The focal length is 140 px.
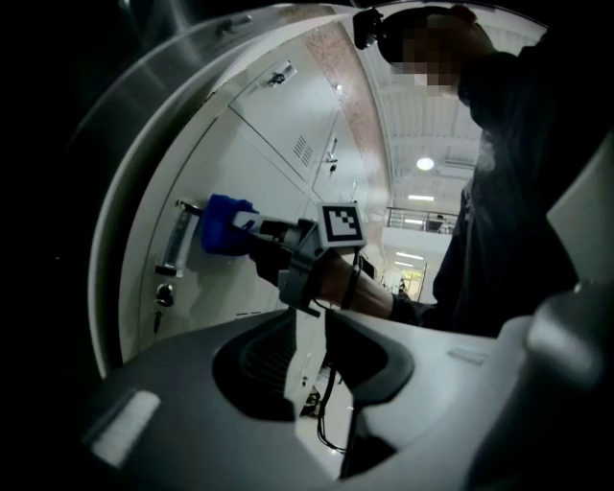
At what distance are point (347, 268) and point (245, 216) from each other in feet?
0.532

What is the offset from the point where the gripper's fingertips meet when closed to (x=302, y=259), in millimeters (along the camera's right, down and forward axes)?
(-14, -34, 71)

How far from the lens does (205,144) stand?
0.166 metres

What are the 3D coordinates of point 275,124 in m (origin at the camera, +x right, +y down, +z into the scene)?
(-0.068, -0.261, 0.258)

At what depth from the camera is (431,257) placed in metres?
3.469

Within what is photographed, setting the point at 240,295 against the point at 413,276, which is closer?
the point at 240,295

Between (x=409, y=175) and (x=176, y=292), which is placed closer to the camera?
(x=176, y=292)

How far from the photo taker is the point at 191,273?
18.4 centimetres

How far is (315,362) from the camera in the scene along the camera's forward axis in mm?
655

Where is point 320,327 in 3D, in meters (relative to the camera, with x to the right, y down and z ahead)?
(0.064, 0.388, 0.619)

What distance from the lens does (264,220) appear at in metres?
0.189

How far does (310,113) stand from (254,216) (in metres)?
0.378

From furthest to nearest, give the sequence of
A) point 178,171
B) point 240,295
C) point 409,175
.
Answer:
point 409,175 > point 240,295 > point 178,171

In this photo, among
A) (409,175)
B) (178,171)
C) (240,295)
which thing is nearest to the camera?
(178,171)

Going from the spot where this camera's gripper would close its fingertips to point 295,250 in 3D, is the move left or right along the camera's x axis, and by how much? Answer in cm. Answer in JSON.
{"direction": "left", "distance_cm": 2.3}

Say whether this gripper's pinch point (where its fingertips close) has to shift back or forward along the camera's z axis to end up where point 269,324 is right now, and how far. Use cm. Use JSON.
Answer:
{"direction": "back", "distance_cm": 3.7}

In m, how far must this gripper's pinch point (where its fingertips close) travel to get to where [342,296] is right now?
0.095

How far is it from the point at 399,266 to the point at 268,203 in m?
5.525

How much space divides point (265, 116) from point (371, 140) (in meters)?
2.988

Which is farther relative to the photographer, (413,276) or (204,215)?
(413,276)

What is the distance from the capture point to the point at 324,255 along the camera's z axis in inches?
7.83

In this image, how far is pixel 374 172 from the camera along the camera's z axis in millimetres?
2577

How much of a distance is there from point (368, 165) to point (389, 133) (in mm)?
2320

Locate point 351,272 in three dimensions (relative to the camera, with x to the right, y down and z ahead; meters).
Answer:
(0.062, 0.040, 0.197)

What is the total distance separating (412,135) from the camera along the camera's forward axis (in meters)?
2.844

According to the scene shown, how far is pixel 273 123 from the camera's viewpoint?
0.254m

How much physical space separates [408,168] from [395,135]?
1055mm
